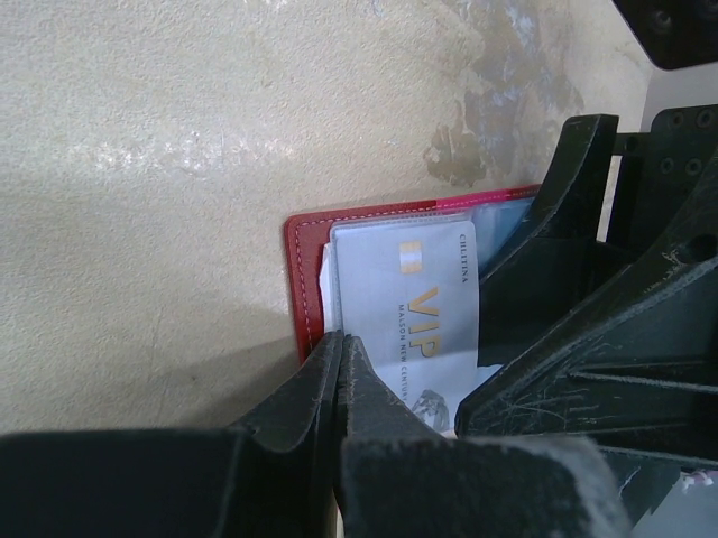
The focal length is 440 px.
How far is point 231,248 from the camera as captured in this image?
0.421 ft

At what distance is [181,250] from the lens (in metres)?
0.12

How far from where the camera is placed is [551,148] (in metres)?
0.22

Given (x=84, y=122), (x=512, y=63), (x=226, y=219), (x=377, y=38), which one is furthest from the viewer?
(x=512, y=63)

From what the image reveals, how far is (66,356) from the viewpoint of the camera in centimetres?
10.6

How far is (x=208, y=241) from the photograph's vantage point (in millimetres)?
124

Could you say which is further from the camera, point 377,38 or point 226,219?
point 377,38

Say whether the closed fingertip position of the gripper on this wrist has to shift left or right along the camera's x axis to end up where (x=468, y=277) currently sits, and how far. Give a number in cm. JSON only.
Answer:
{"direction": "right", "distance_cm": 4.7}

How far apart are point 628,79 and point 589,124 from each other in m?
0.14

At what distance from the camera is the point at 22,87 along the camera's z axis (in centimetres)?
9.5

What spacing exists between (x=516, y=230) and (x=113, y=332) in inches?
5.73

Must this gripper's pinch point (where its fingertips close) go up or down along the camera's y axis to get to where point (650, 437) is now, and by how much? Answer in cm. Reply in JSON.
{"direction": "down", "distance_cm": 2.4}

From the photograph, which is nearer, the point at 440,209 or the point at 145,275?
the point at 145,275

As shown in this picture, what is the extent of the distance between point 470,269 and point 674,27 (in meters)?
0.11

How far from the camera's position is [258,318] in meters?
0.14

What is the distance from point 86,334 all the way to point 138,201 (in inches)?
1.41

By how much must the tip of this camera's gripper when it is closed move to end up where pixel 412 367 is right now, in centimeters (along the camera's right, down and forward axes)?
(2.5, 1.1, 1.5)

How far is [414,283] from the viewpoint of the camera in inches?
6.21

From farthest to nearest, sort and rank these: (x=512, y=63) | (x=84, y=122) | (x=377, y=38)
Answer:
(x=512, y=63) > (x=377, y=38) > (x=84, y=122)

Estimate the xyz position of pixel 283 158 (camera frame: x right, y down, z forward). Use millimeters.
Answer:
(-26, -35, 135)

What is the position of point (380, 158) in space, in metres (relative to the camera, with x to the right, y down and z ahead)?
(0.005, -0.041, 0.158)

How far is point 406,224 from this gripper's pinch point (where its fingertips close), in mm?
48

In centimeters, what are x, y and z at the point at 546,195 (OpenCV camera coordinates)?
(7.2, -3.1, 17.3)

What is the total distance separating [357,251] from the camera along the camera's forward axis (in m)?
0.15

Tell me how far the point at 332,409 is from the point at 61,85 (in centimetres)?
9.6
